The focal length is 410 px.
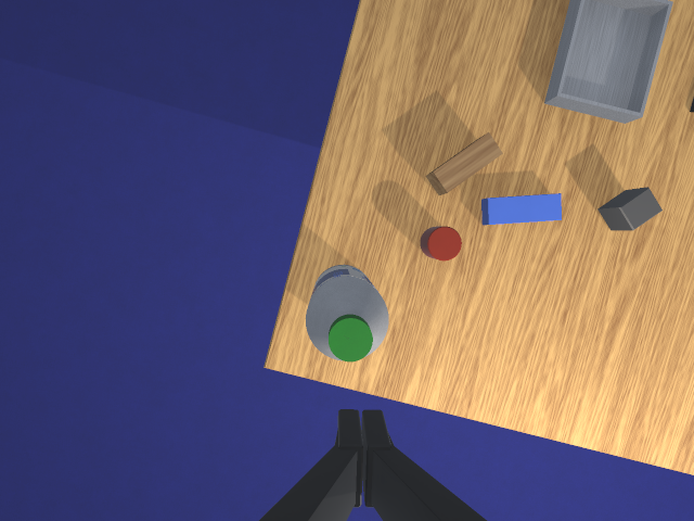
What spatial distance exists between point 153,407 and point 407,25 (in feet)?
4.190

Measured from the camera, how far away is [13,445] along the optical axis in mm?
1264

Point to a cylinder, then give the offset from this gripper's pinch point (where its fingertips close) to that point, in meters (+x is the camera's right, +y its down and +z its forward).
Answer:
(440,243), offset (0.096, -0.077, 0.299)

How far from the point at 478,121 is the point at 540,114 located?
0.236ft

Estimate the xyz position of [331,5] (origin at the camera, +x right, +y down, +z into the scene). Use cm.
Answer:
(-4.6, -74.9, 120.2)

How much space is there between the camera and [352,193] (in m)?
0.467

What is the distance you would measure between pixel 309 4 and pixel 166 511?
161.9 cm

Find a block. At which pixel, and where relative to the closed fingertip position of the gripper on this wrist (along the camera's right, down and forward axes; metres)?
[464,164], offset (0.121, -0.161, 0.297)

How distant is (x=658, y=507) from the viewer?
1356mm

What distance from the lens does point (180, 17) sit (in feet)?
3.904

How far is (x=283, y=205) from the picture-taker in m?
1.240

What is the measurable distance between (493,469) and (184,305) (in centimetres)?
111.6

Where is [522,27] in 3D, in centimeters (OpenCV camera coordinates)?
(19.8, -26.2, 46.0)

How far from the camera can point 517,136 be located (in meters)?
0.469

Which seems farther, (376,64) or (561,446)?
(561,446)

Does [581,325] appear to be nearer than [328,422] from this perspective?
Yes

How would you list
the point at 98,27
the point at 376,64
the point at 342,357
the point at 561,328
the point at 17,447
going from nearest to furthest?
the point at 342,357, the point at 376,64, the point at 561,328, the point at 98,27, the point at 17,447

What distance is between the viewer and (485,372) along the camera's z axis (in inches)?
19.22

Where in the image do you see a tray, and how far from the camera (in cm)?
(608, 56), 46.3 cm

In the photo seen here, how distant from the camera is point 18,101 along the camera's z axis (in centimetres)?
119.1

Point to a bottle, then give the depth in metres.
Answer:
[346,302], 0.307 metres
